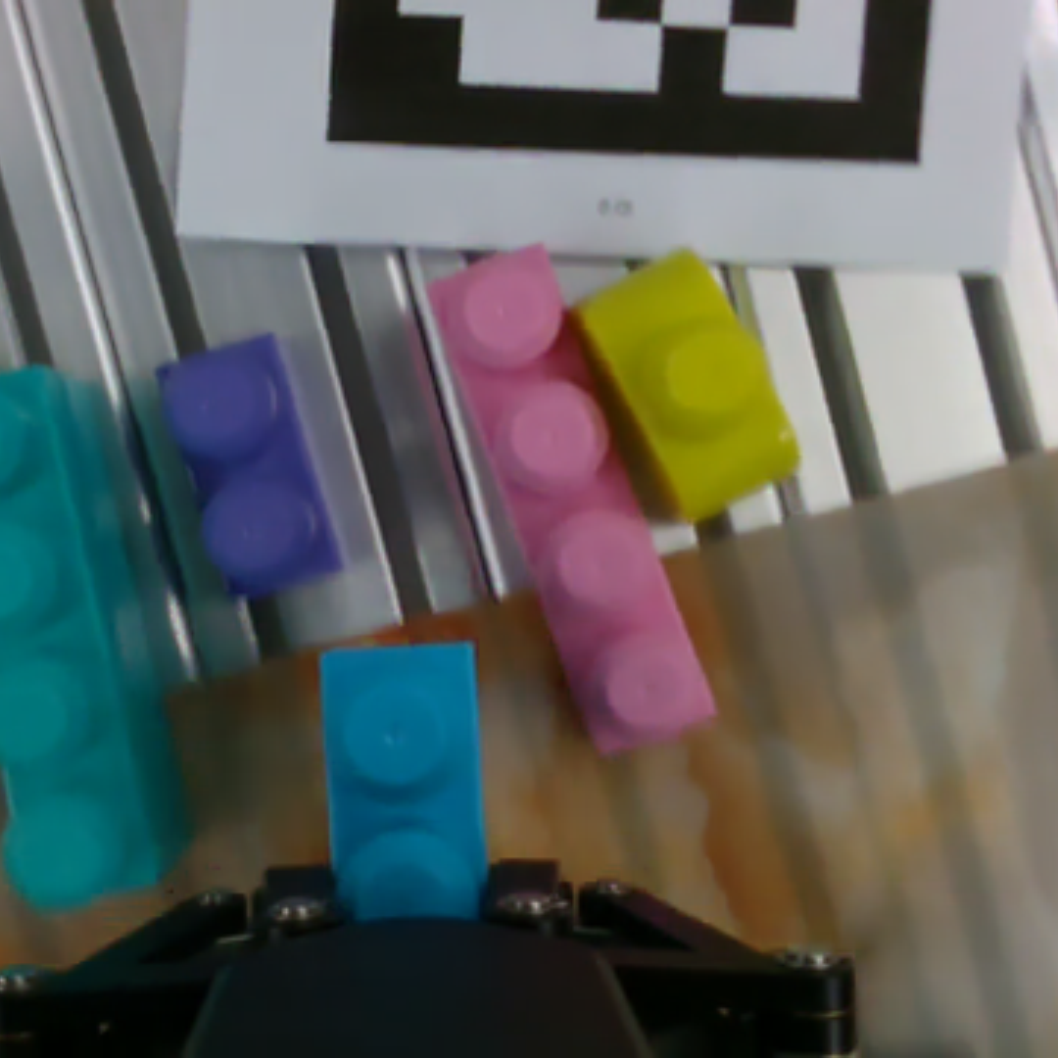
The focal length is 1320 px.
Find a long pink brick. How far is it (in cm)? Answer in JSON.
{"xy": [621, 636], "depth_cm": 31.3}
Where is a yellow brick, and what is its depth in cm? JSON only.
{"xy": [680, 357], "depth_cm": 28.9}
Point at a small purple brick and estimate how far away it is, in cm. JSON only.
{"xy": [227, 407], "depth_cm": 31.0}
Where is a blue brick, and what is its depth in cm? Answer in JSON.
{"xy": [39, 592], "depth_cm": 29.7}
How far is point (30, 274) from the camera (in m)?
0.35
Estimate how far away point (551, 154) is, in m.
0.34
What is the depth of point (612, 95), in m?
0.34
